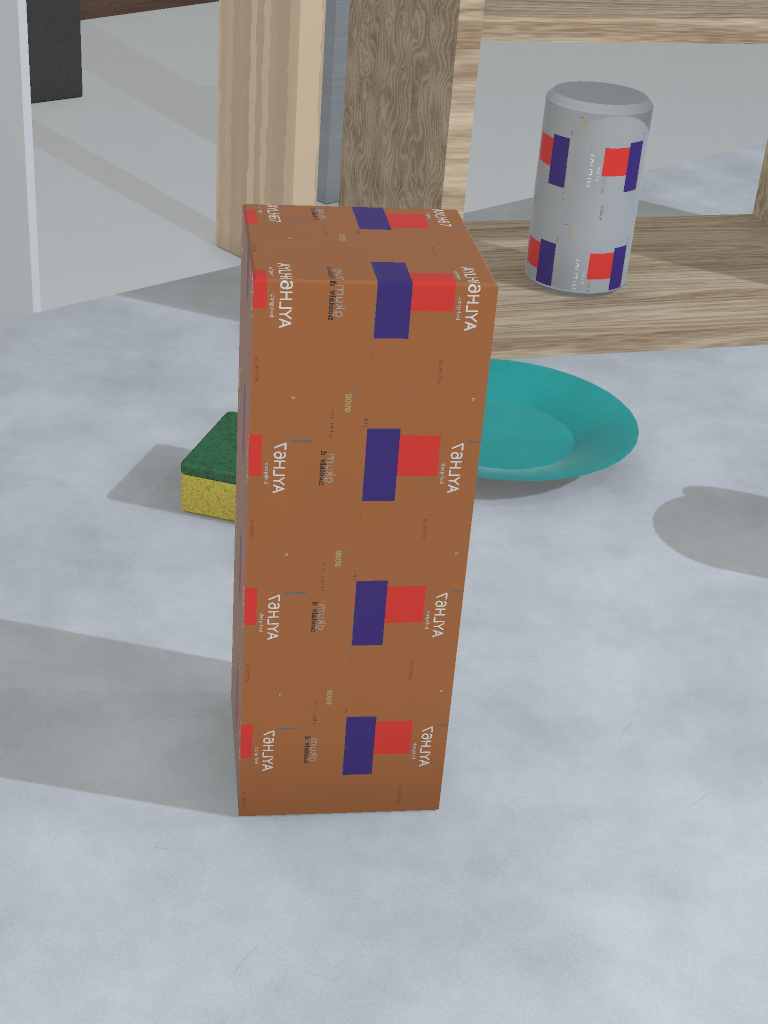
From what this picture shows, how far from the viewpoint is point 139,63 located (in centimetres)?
422.3

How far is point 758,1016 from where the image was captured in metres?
0.447

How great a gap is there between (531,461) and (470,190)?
2.721m

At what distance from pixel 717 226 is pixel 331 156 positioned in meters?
2.175

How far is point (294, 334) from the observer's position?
42.1cm

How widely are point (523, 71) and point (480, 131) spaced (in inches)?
29.79

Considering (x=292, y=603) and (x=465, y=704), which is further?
(x=465, y=704)

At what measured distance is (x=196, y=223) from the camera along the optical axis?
9.969ft

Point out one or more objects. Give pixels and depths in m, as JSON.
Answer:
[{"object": "box", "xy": [353, 500], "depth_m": 0.451}]

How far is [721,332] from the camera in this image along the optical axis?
0.909 metres

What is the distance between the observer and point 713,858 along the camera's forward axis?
50.7 cm

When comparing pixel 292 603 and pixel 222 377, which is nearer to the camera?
pixel 292 603

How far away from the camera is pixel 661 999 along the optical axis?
1.475 ft

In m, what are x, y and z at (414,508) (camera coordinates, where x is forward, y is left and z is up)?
(0.455, -0.009, 0.001)

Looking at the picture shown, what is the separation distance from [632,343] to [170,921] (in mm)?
536

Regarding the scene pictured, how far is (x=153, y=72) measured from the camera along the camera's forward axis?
4141 mm

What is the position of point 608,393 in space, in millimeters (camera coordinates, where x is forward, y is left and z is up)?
(804, -123, 65)

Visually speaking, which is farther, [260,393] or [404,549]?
[404,549]
